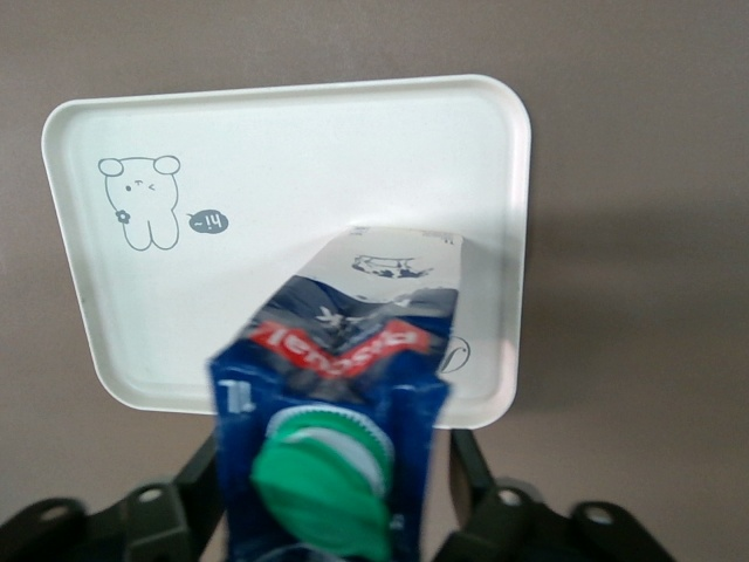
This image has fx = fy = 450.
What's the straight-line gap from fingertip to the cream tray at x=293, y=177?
0.178 m
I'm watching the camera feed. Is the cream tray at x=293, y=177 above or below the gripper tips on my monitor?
above
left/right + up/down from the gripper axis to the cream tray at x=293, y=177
left by 0.041 m, up by 0.111 m
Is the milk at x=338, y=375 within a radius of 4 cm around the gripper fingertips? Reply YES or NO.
NO
